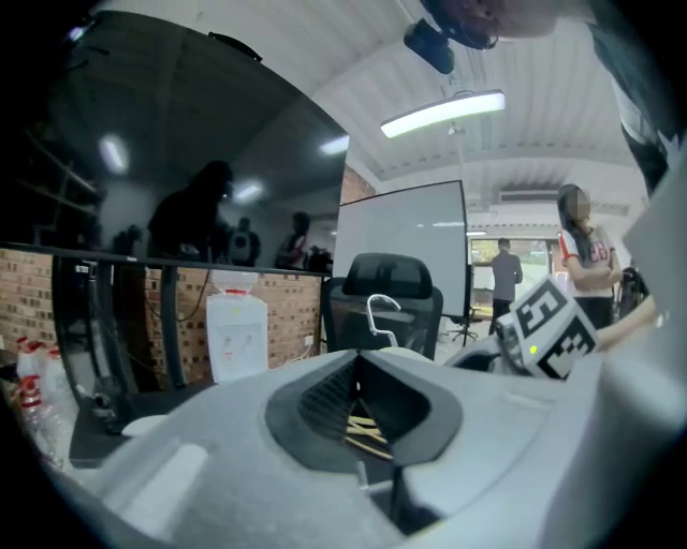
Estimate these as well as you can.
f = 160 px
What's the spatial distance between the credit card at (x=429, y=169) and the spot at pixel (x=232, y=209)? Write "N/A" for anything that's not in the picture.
N/A
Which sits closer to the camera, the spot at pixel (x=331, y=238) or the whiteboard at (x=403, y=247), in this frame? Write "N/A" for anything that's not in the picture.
the spot at pixel (x=331, y=238)
